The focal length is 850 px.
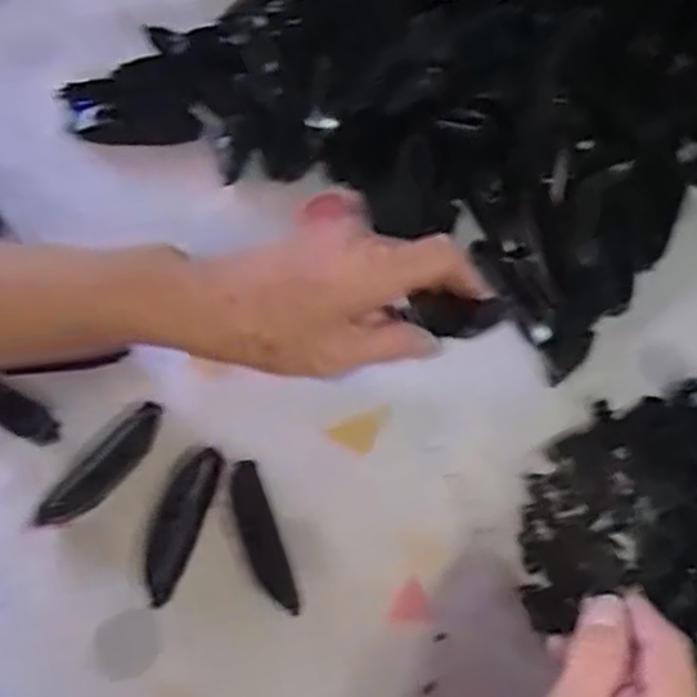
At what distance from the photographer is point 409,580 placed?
431 mm

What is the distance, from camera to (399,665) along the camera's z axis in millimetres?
413

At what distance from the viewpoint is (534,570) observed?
43.3cm

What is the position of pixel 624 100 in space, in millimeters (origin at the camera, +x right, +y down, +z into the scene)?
(167, -150, 498)

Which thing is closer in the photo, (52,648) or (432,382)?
(52,648)

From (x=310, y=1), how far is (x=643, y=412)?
33.4 cm

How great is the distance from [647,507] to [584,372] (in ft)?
0.27

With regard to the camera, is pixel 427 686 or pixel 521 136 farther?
pixel 521 136

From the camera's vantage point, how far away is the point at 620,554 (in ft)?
1.41

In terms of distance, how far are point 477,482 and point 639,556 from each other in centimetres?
9.3

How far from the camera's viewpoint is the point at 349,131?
0.51 meters

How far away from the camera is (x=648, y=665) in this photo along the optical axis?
12.86 inches

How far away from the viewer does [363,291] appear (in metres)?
0.38

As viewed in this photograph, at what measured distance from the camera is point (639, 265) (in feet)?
1.63

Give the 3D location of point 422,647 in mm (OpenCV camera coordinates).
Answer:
(37, 148, 416)

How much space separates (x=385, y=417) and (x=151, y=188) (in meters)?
0.21

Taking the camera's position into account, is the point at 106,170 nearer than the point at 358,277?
No

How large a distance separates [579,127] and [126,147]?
0.909 ft

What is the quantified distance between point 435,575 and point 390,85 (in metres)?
0.29

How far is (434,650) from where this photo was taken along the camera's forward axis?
0.41 metres

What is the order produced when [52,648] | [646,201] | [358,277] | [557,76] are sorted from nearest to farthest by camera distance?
[358,277]
[52,648]
[557,76]
[646,201]

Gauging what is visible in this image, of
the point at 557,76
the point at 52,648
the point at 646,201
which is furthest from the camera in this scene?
the point at 646,201

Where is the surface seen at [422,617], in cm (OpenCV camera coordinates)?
(3.8, 13.5, 42.2)
